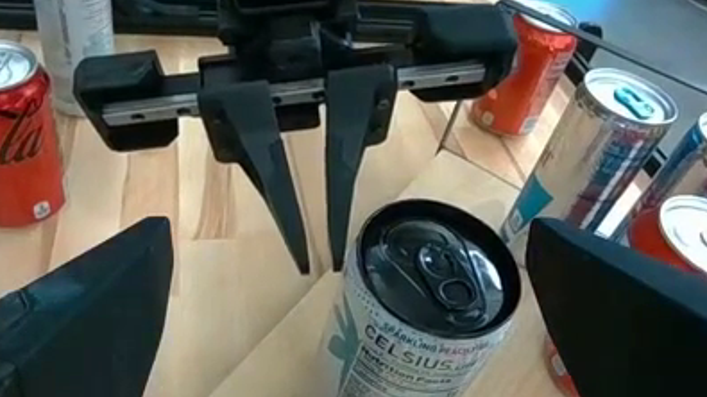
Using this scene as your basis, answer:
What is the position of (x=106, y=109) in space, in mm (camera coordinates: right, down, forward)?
(-107, -38, 240)

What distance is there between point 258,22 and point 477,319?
14.3 centimetres

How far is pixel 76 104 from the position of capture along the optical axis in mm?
478

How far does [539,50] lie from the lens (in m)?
0.516

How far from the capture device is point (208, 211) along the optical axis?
1.467 ft

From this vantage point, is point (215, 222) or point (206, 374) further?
point (215, 222)

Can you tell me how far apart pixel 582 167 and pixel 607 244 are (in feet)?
0.887

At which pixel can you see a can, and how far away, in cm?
[425, 315], 18.1 cm

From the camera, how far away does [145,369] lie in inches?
3.64

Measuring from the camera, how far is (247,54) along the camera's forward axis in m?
0.237

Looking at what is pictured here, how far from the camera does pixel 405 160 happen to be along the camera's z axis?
53.6 cm

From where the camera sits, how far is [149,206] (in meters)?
0.439

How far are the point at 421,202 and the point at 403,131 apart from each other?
36.3cm

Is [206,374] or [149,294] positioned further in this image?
[206,374]

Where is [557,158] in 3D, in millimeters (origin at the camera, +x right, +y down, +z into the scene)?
(122, -25, 358)

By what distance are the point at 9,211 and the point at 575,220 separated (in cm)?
37.1

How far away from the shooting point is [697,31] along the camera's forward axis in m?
2.815

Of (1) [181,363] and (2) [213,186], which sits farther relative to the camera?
(2) [213,186]
